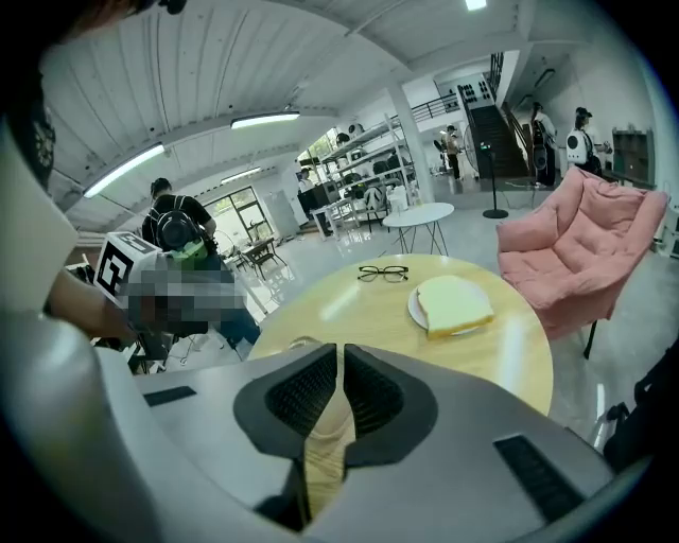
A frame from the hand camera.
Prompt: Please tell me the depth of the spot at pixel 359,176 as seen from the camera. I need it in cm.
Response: 341 cm

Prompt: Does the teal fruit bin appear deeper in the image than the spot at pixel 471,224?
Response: not in frame

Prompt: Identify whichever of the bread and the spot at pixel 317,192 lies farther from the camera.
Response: the spot at pixel 317,192

